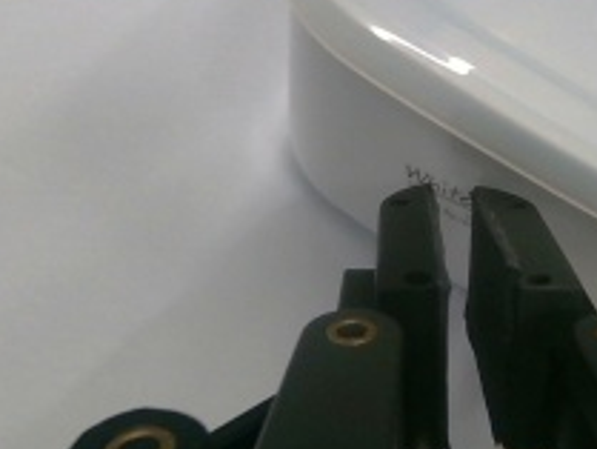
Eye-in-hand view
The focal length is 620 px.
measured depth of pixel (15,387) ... 5.1 inches.
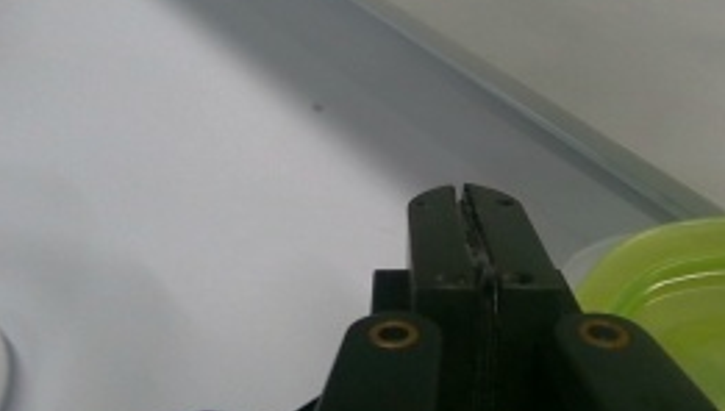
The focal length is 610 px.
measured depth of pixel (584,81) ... 6.8 inches.
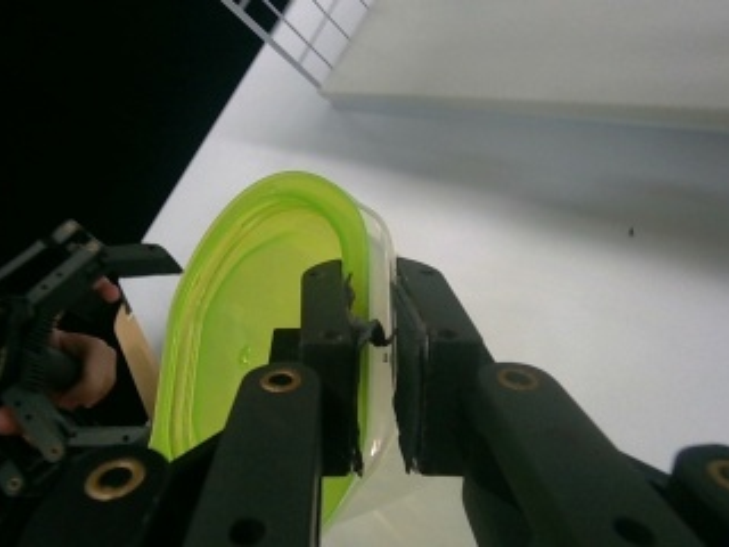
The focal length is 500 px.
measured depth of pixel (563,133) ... 8.5 inches.
